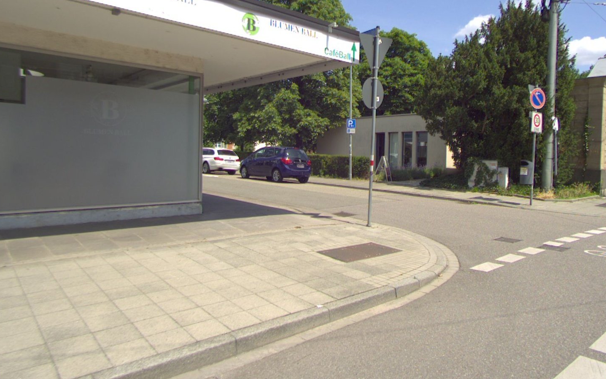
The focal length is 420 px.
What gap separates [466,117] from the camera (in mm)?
15329

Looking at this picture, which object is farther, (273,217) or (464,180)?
(464,180)

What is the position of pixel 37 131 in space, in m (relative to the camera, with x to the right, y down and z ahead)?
(-4.18, -0.89, 6.66)

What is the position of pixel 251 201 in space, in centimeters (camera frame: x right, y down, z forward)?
(-130, 29, 1063)

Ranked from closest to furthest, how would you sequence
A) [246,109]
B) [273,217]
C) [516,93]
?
1. [273,217]
2. [516,93]
3. [246,109]

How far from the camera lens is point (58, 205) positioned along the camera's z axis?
6.92 m

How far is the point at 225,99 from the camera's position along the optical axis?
34334 millimetres

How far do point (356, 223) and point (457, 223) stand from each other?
2135mm

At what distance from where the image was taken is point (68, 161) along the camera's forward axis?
6.98m

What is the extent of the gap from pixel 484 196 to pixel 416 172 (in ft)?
21.7

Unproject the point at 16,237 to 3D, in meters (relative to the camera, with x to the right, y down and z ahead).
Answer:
(-3.96, 0.63, 5.95)

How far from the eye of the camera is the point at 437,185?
653 inches

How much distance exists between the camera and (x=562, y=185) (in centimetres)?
1571

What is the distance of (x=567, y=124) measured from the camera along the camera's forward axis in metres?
15.1

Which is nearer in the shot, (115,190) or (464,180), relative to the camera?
(115,190)

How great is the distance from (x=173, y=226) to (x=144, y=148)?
171 centimetres

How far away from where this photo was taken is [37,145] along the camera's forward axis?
6.69 meters

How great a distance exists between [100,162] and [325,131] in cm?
2250

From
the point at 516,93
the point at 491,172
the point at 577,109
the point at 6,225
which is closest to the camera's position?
the point at 6,225

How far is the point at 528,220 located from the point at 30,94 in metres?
9.65

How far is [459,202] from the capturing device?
1233 centimetres

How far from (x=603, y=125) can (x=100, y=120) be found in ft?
56.1

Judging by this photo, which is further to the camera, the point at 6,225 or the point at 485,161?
the point at 485,161
